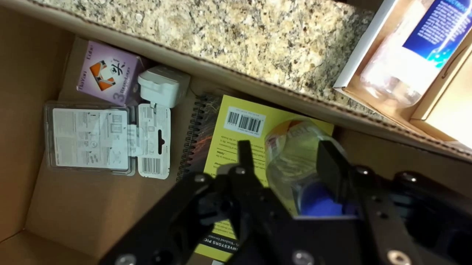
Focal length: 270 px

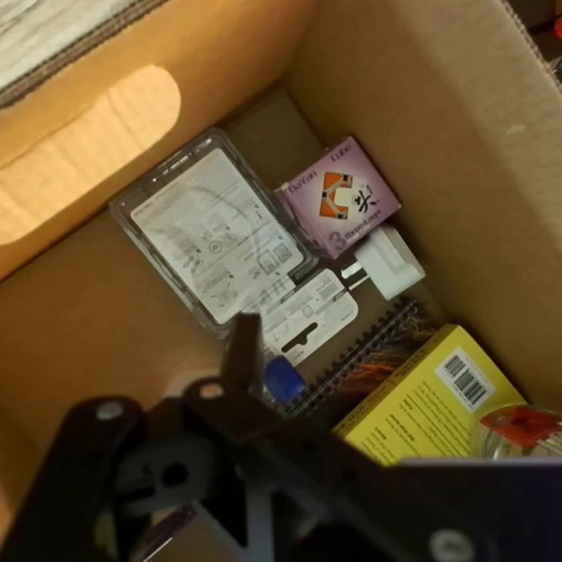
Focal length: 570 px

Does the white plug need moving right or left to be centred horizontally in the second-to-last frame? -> right
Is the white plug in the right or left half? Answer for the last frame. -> right
